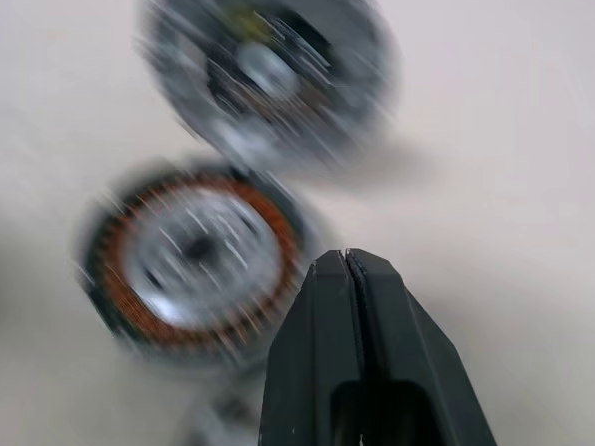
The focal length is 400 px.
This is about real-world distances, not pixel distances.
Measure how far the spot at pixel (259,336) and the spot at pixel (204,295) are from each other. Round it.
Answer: 1 in
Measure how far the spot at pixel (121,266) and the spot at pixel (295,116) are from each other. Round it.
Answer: 4 in
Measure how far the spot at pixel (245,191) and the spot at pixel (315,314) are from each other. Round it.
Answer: 5 in
